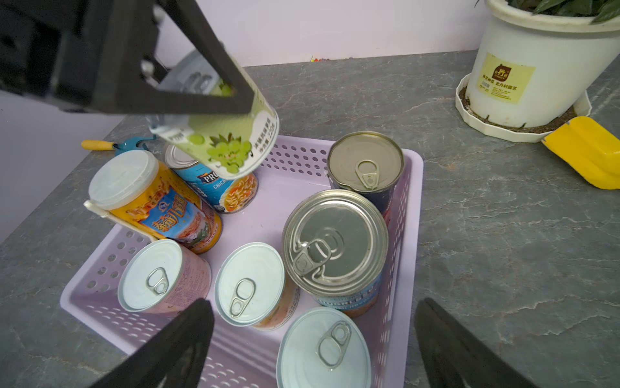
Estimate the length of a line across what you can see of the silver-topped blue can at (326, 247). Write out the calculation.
Physical span ≈ 8.5 cm
Endpoints: (282, 238), (386, 261)
Span in pixels = √((386 - 282)² + (261 - 238)²) = 107 px
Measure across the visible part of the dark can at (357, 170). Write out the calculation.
Physical span ≈ 7.0 cm
Endpoints: (327, 161), (397, 182)
Span in pixels = √((397 - 327)² + (182 - 161)²) = 73 px
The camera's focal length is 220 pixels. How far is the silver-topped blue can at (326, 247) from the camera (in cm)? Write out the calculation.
Distance from the camera = focal length × physical span / span in pixels = 220 × 8.5 / 107 = 17.5 cm
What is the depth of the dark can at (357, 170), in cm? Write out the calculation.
Distance from the camera = focal length × physical span / span in pixels = 220 × 7.0 / 73 = 21.1 cm
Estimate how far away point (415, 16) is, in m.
0.448
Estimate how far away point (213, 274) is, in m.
0.300
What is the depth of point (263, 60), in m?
0.605
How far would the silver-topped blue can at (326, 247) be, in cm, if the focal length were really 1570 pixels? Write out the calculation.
Distance from the camera = focal length × physical span / span in pixels = 1570 × 8.5 / 107 = 124.7 cm
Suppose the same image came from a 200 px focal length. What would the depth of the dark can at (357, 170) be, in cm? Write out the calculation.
Distance from the camera = focal length × physical span / span in pixels = 200 × 7.0 / 73 = 19.2 cm
